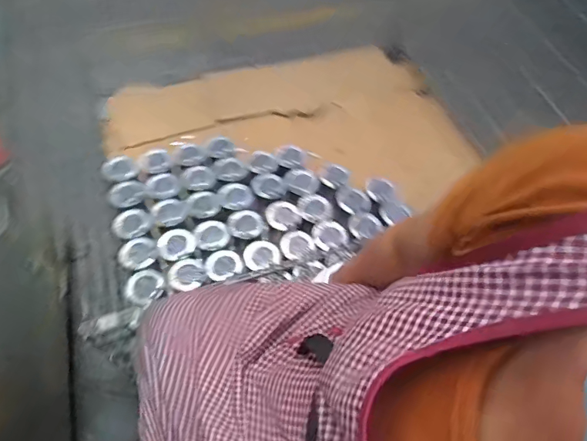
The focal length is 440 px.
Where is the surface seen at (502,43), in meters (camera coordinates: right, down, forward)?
(0.758, -0.641, 1.610)

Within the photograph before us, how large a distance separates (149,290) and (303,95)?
81.9cm

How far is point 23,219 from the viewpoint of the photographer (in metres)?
0.66

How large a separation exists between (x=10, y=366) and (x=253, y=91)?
3.393 feet

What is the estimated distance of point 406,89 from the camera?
5.082 ft

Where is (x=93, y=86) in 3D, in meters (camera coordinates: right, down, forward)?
(-0.736, -0.492, 1.635)

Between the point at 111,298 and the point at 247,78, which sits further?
the point at 247,78

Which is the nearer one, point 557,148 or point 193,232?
point 557,148

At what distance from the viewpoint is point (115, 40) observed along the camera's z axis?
1.78 metres

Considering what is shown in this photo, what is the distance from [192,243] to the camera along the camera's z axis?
116.8 cm

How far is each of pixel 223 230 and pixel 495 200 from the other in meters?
0.95

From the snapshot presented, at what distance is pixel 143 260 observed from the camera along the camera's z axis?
1.13 metres

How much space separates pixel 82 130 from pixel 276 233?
95.2cm

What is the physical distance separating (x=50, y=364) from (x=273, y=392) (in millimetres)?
734

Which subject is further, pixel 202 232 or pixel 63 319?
pixel 202 232

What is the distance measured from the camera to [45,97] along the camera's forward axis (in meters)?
1.56

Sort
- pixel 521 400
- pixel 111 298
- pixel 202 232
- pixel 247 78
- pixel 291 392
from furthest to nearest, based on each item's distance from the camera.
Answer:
pixel 247 78 → pixel 202 232 → pixel 111 298 → pixel 291 392 → pixel 521 400

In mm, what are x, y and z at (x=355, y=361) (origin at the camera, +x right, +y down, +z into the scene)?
(45, 102, 320)

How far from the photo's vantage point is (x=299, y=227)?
46.86 inches

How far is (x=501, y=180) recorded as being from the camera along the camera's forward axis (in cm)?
27.9

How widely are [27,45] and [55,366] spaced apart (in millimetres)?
1065

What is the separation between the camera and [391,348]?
29.9 centimetres

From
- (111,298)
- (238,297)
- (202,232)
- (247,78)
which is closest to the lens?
(238,297)
